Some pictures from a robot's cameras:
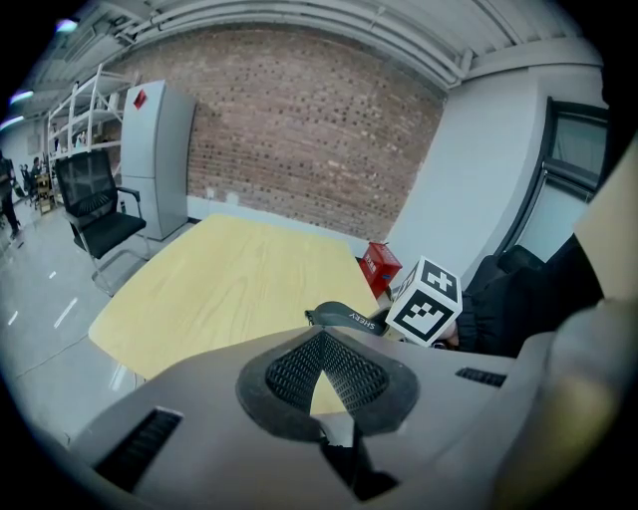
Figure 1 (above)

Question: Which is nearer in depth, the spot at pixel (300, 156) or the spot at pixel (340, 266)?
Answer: spot at pixel (340, 266)

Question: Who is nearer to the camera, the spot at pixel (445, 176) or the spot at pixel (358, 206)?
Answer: spot at pixel (445, 176)

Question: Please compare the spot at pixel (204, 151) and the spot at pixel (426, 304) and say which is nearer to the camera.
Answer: spot at pixel (426, 304)

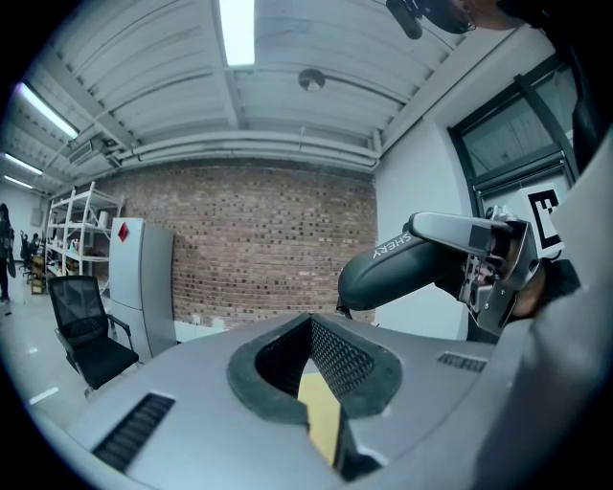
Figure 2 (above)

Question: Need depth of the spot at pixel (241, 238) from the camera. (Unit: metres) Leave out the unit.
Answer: 1.56

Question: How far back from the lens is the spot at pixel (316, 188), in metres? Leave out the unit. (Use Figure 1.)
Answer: 1.57

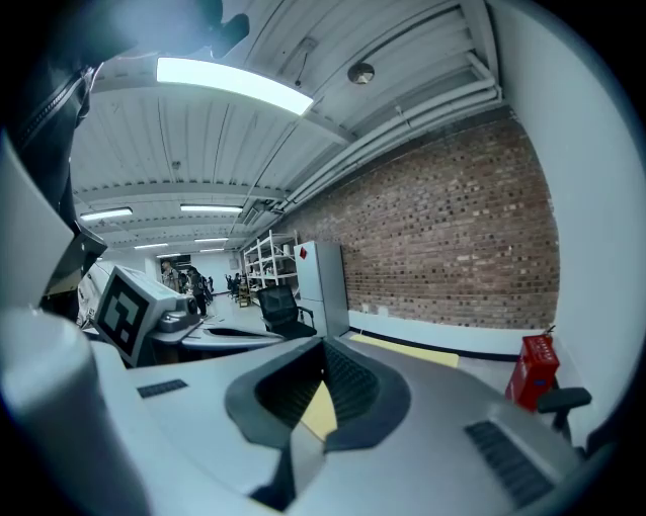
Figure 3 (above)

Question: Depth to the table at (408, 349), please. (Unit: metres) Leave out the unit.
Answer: 0.64

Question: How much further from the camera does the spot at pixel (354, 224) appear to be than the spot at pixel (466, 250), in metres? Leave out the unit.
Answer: 1.02

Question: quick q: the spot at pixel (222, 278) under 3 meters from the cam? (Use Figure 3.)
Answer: no

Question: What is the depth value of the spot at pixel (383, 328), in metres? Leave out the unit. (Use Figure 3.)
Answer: 1.96

